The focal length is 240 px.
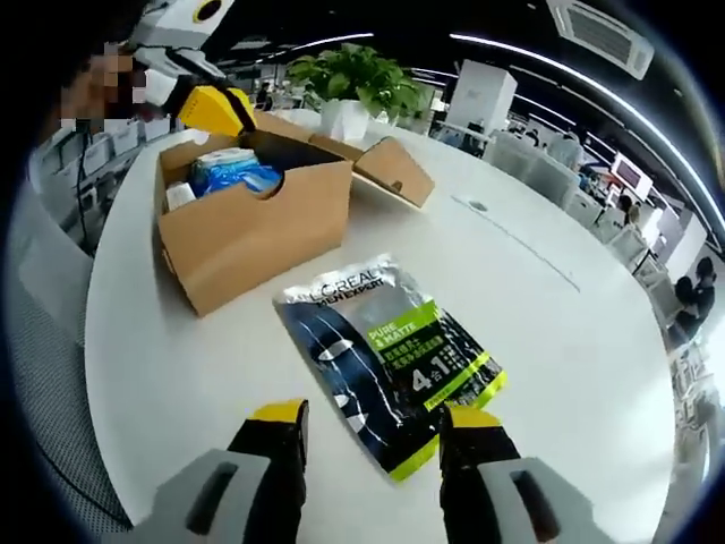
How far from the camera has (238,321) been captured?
15.8 centimetres

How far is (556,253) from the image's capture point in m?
0.351

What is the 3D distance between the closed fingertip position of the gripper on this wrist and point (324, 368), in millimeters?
47

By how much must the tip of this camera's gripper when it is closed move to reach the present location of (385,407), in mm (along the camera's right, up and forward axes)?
(-4, -15, 7)

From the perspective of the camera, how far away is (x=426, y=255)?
0.252m

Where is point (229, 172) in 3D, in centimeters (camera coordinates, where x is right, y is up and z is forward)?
(-16.9, 14.0, 21.8)

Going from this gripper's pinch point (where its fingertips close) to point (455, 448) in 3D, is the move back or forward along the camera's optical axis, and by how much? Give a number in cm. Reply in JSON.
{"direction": "back", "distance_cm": 6.0}

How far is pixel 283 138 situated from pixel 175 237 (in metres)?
0.191

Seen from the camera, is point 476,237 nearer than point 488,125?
Yes

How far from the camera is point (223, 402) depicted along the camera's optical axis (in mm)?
116

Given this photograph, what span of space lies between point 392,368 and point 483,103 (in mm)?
5726

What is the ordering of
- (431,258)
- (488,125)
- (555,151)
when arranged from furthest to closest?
(488,125) → (555,151) → (431,258)

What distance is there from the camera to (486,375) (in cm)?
16.0

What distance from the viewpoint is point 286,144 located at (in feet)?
0.732

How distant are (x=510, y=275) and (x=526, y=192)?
1.989ft

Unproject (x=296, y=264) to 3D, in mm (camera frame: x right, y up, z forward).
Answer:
(-69, 24, 204)

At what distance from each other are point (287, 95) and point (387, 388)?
664.2 centimetres

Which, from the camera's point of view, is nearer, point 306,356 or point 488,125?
point 306,356

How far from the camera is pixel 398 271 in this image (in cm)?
22.2

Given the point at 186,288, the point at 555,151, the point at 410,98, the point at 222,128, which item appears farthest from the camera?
the point at 555,151

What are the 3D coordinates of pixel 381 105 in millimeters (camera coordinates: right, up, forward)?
(21, 494, 494)

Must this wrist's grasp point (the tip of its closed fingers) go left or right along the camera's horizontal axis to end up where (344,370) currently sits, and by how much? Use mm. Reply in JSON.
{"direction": "left", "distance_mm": 29}

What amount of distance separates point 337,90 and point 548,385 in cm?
63.7

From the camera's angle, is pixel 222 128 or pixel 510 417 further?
pixel 510 417

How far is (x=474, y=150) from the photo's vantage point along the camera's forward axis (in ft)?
11.463

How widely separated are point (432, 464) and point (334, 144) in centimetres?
46.3

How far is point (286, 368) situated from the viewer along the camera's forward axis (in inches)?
5.60
